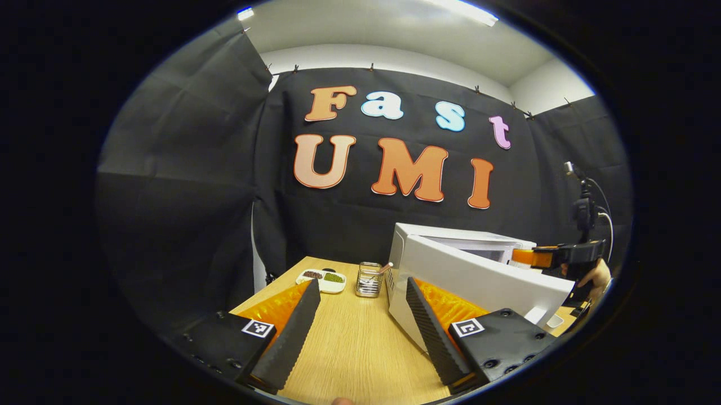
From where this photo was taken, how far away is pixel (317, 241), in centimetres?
85.7 cm.
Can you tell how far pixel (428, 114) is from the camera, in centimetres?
84.0 cm.
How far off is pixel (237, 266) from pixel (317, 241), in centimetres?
45.8 cm.
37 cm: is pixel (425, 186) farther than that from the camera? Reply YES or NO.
YES.
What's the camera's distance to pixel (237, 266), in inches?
27.8 in.
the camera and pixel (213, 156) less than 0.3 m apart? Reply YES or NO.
NO.
